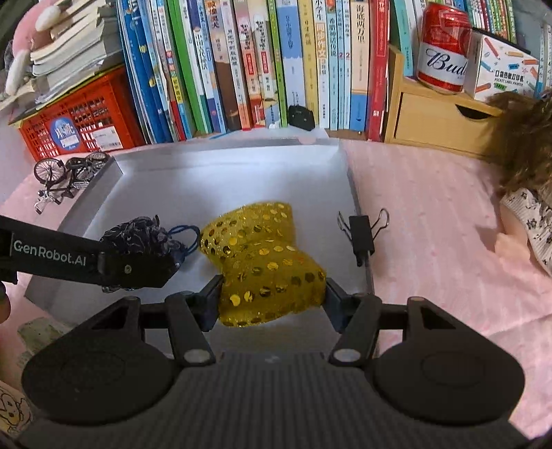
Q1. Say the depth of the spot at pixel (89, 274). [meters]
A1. 0.098 m, roughly.

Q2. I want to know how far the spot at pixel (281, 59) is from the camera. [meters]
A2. Maybe 0.301 m.

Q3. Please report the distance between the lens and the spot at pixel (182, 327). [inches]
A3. I'd say 2.7 in.

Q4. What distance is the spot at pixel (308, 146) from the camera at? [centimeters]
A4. 27.4 cm.

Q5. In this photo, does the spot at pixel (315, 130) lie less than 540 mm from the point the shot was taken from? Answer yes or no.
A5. Yes.

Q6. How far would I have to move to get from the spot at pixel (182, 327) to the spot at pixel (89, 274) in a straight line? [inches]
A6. 2.6 in or so.

